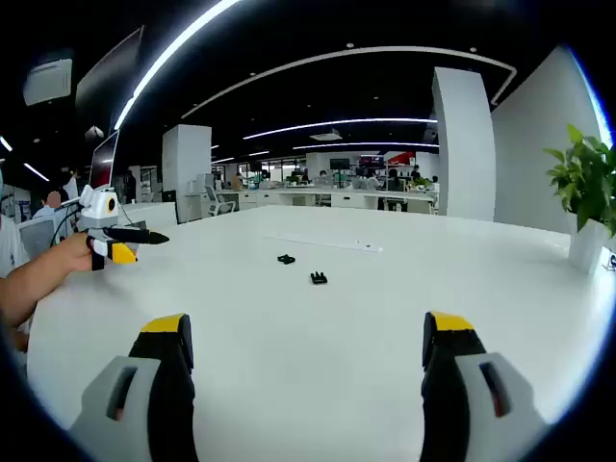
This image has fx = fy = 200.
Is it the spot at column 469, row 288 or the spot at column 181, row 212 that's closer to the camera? the spot at column 469, row 288
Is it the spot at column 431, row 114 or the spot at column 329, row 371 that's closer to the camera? the spot at column 329, row 371
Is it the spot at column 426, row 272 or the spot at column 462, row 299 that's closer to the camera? the spot at column 462, row 299
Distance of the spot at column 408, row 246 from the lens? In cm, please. 39 centimeters
